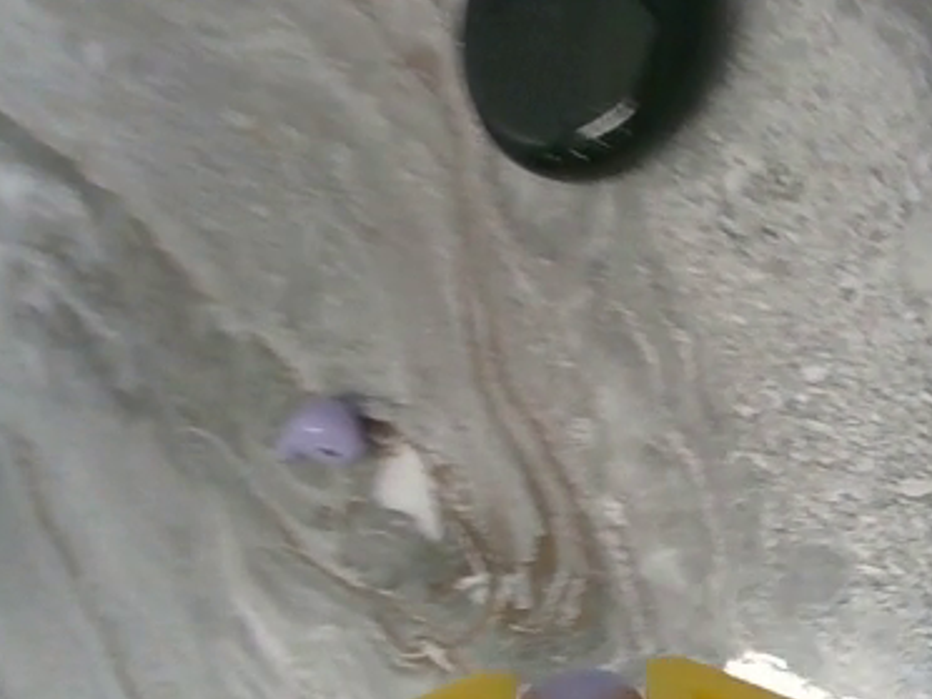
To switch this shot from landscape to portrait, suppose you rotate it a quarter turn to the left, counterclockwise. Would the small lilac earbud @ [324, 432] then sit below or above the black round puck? below
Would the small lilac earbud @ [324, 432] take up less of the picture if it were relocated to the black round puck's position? no
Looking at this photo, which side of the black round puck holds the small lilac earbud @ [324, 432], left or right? left
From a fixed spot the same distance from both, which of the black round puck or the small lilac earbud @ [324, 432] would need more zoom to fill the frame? the small lilac earbud
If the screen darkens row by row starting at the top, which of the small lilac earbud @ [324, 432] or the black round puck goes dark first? the black round puck
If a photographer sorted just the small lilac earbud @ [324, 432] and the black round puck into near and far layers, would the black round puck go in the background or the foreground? the foreground
